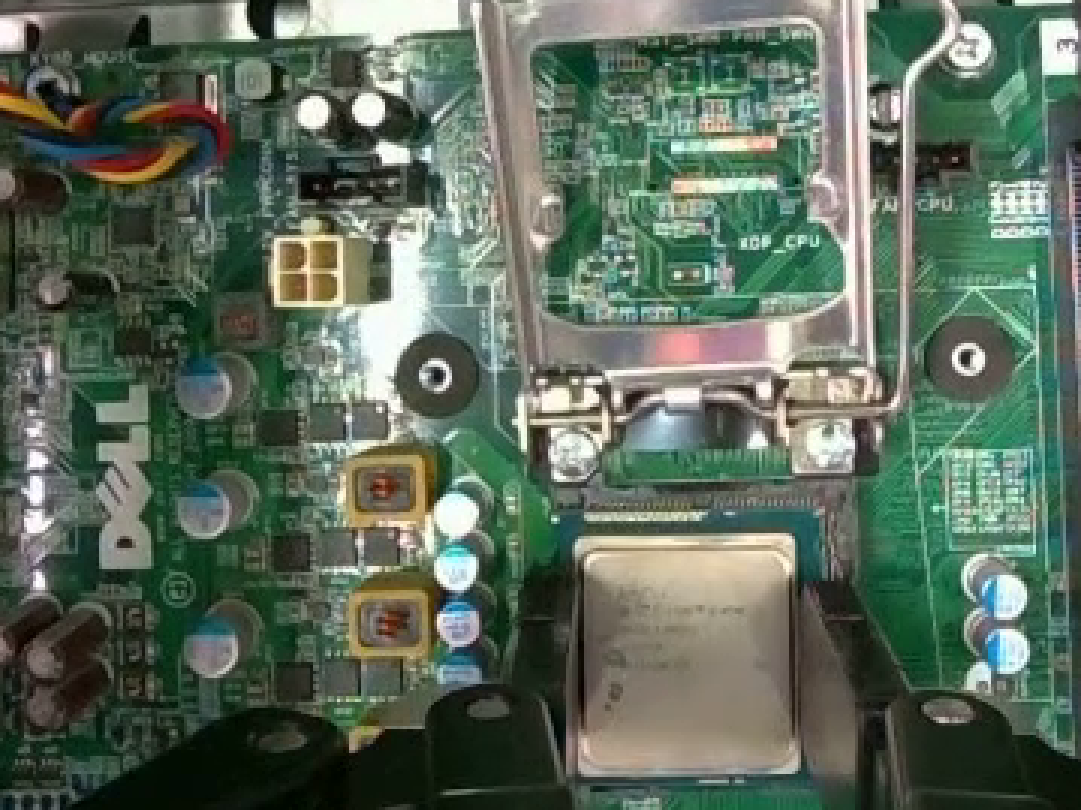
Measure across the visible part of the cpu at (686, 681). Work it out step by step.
Real span ≈ 3.3 cm
Opposite edges: (686, 537), (686, 778)
Apparent span = 778 − 537 = 241 px
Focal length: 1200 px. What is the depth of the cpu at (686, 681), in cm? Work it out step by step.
Distance from the camera = focal length × real span ÷ apparent span = 1200 × 3.3 ÷ 241 = 16.4 cm
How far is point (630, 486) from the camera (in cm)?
16.8
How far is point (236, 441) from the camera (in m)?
0.17
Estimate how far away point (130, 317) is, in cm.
17.5
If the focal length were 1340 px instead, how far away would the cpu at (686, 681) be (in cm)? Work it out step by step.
Distance from the camera = focal length × real span ÷ apparent span = 1340 × 3.3 ÷ 241 = 18.3 cm
